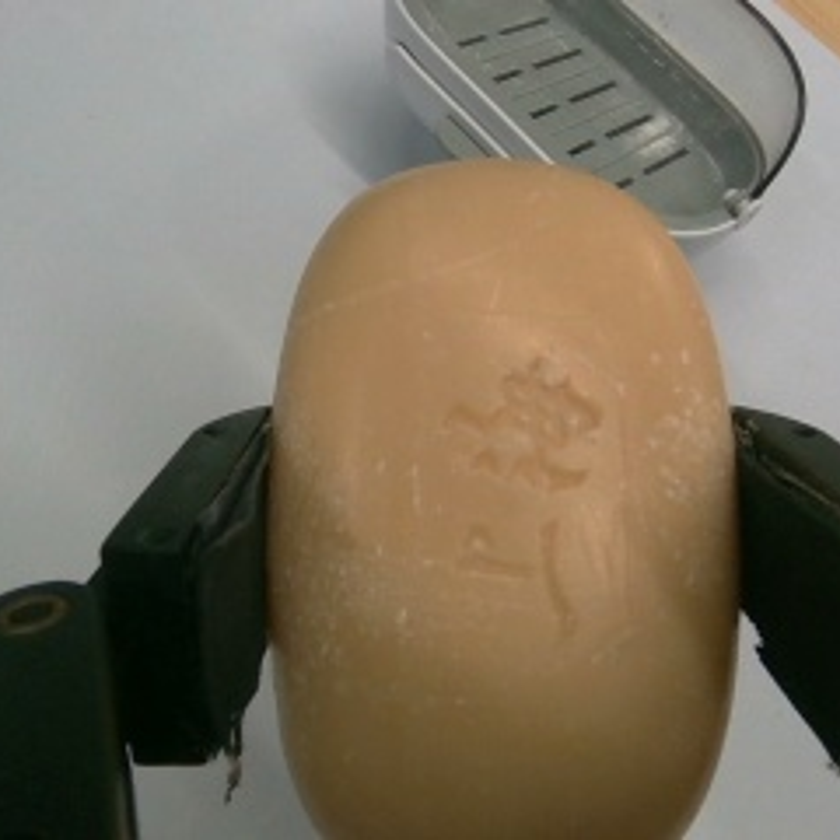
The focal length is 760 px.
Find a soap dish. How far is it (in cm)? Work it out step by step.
Location: (607, 96)
Endpoints: (421, 120), (803, 120)
Size in pixels = 803 - 421 = 382 px
Physical size ≈ 10.7 cm
Distance from the camera = focal length · physical size / size in pixels = 760 · 10.7 / 382 = 21.3 cm
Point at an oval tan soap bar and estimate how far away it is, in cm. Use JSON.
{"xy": [502, 509], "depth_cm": 7.7}
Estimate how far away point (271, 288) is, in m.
0.235
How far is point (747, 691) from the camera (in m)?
0.210
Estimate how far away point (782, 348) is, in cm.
25.0
